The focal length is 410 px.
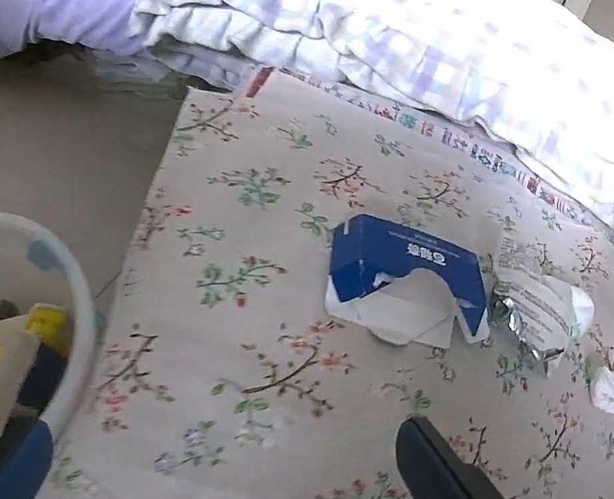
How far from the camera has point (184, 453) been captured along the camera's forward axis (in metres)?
0.165

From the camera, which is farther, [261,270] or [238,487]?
[261,270]

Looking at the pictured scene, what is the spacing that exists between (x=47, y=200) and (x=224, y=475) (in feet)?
2.124

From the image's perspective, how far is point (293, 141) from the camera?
327 millimetres

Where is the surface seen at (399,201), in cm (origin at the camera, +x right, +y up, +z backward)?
(7.3, 3.8, -31.6)

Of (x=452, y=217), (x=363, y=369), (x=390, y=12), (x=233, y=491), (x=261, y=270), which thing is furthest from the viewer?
(x=390, y=12)

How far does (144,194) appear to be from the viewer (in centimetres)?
68.3

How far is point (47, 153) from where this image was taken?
692 mm

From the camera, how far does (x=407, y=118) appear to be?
399 mm

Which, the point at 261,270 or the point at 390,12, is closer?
the point at 261,270

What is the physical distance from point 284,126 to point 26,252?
0.226m

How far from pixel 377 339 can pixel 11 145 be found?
2.754 ft

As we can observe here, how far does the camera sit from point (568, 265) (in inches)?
13.87

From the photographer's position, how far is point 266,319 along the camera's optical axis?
0.729ft

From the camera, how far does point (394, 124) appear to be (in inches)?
15.37

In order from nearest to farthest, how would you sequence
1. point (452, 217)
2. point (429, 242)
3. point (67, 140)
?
point (429, 242) < point (452, 217) < point (67, 140)

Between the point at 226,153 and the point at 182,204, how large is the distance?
0.065 meters

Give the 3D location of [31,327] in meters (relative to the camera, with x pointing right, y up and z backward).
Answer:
(-0.197, -0.052, -0.244)

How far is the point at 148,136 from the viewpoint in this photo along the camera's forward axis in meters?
0.784

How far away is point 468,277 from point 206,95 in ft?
0.787

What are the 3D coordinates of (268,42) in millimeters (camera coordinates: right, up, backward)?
(-32, 234, -422)

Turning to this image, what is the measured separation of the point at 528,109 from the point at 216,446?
40.1 centimetres

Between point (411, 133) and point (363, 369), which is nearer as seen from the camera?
point (363, 369)
